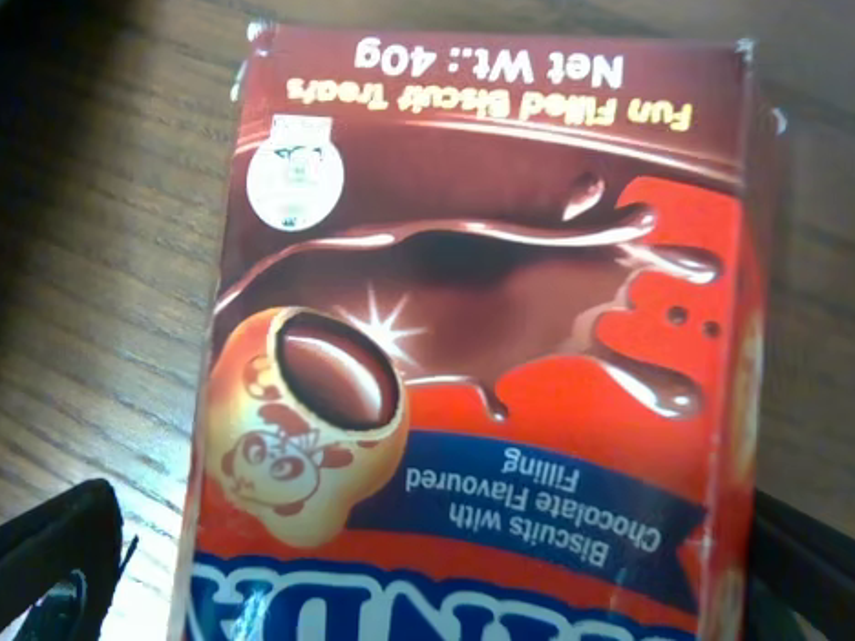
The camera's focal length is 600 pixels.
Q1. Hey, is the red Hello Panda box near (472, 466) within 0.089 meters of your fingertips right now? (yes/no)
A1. Yes.

